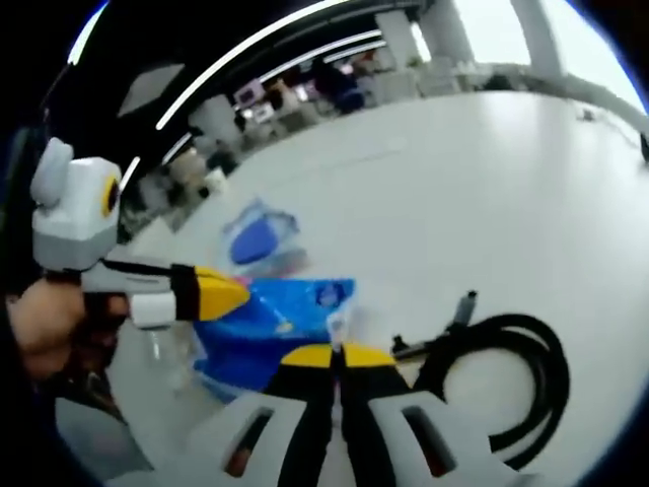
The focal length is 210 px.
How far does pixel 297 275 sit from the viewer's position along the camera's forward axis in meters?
0.222

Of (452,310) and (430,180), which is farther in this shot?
(430,180)

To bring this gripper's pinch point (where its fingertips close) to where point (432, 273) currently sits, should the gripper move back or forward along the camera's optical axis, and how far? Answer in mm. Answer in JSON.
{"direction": "forward", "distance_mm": 34}

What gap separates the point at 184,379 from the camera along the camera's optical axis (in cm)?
16.8

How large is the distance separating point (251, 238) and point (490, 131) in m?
0.483

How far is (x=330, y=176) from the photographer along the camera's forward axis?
377 mm

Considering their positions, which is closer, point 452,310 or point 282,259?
point 452,310

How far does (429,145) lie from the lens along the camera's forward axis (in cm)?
32.8

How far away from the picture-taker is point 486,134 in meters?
0.294

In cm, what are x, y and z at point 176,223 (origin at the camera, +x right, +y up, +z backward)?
(-186.5, 28.9, -204.8)

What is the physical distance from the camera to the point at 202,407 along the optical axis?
0.452 ft

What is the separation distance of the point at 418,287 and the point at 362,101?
265.7 cm

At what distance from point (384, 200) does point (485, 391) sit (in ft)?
0.749

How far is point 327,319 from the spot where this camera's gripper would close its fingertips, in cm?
1.9

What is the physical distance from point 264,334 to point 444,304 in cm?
12.9

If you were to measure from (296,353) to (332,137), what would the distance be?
643 mm

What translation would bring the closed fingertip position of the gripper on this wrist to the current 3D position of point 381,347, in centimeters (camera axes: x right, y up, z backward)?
(2.2, -1.4, -0.9)

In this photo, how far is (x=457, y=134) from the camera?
328mm

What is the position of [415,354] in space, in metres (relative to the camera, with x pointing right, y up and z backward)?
(0.051, -0.067, -0.118)

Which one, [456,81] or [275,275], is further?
[456,81]

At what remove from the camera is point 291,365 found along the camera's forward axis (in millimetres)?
80

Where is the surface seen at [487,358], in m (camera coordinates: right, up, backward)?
(0.097, -0.070, -0.098)

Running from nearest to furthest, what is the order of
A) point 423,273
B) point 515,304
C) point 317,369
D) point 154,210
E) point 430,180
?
point 317,369 < point 515,304 < point 423,273 < point 430,180 < point 154,210

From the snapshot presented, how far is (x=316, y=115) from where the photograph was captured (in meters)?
1.889

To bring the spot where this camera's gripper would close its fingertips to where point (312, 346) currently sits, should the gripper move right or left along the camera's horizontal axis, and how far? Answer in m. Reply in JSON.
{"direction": "left", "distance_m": 0.022}

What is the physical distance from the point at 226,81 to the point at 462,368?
6.205 metres

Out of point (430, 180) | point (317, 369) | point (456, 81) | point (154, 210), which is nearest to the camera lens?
point (317, 369)
